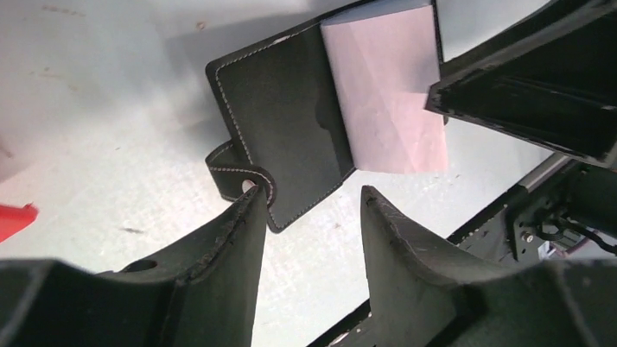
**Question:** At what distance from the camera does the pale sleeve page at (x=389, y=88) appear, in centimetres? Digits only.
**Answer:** 20.5

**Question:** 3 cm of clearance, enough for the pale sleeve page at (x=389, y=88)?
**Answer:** no

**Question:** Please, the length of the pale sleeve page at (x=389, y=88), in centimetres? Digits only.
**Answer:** 10.2

